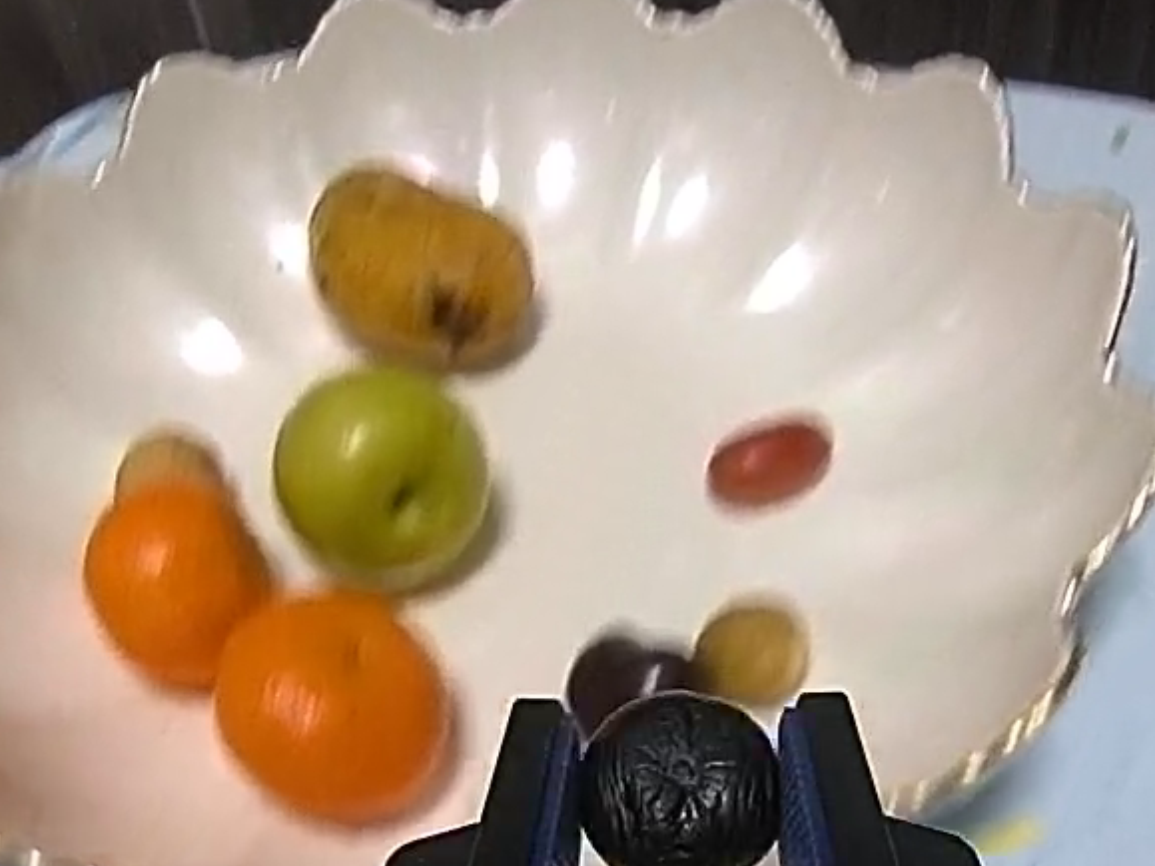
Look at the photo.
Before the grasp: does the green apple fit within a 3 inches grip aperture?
yes

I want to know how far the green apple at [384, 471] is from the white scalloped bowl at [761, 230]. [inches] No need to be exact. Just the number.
5

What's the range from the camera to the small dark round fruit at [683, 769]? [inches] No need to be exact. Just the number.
5

